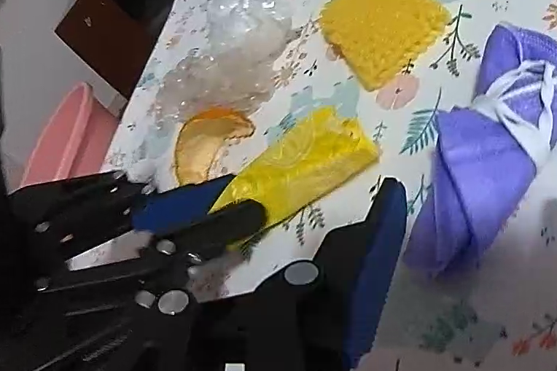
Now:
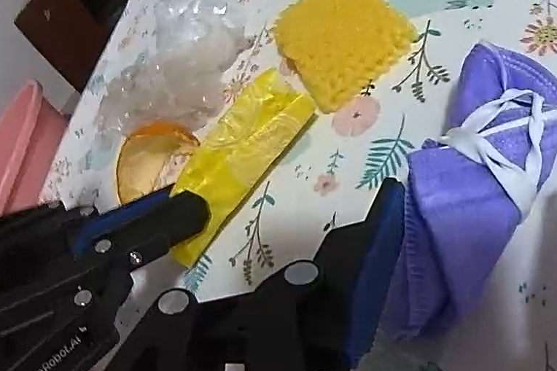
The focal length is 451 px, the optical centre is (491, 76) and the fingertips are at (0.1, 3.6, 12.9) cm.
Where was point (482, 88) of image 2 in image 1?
[502, 61]
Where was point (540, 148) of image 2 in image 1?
[551, 109]
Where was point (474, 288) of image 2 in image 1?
[500, 227]
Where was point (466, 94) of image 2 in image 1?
[489, 67]
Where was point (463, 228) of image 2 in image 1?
[484, 176]
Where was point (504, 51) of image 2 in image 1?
[520, 29]
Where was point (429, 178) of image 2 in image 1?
[453, 135]
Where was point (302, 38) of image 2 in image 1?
[346, 26]
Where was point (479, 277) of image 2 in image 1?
[503, 218]
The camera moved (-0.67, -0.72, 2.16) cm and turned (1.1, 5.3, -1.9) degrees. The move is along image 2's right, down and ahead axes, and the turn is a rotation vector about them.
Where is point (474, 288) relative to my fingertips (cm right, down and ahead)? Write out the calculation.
Same point in image 1: (500, 227)
Lens distortion: too large to triangulate
Depth ≈ 11.4 cm
Right of the camera ≈ -0.4 cm
Down from the camera ≈ 5.8 cm
From the fingertips = (right, down, depth) - fingertips = (-0.4, 5.8, 11.4) - (0.1, 3.6, 12.9) = (-0.5, 2.2, -1.5) cm
Between the fingers? maybe
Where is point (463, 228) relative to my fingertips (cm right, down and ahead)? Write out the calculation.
Same point in image 1: (484, 176)
Lens distortion: too large to triangulate
Depth ≈ 11.5 cm
Right of the camera ≈ -0.7 cm
Down from the camera ≈ 4.1 cm
From the fingertips = (right, down, depth) - fingertips = (-0.7, 4.1, 11.5) - (0.1, 3.6, 12.9) = (-0.8, 0.5, -1.4) cm
Between the fingers? yes
